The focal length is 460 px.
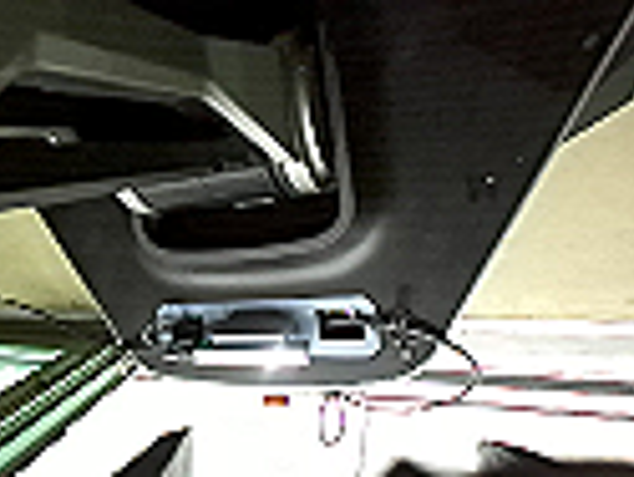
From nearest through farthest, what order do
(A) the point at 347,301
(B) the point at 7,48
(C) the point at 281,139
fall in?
(B) the point at 7,48
(C) the point at 281,139
(A) the point at 347,301

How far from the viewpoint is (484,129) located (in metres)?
0.381

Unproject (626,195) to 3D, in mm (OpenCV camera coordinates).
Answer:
(405, -57, 647)

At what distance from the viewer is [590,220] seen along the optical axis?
0.664 m

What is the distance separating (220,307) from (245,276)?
0.057 m

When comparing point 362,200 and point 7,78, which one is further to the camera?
point 362,200

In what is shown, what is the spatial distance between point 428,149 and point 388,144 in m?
0.033

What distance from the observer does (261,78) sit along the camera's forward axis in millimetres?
300

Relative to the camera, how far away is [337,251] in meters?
0.416

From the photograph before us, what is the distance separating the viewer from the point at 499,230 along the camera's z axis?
0.392 meters

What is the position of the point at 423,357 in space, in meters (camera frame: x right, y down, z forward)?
(0.095, 0.108, 0.425)

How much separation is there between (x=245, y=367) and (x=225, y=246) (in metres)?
0.137

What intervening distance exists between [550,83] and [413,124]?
102 mm

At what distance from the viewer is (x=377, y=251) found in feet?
1.348

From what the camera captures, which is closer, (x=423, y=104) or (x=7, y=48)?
(x=7, y=48)

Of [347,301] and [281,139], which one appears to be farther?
[347,301]

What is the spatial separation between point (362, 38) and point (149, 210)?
247mm

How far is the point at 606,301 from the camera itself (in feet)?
2.280

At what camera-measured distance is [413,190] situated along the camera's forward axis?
39.7 centimetres

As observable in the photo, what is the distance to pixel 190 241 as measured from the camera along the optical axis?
1.528ft

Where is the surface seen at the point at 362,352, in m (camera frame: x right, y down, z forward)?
(0.042, 0.107, 0.438)

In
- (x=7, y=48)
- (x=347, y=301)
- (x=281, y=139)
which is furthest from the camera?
(x=347, y=301)

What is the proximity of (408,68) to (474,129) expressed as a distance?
0.073 meters
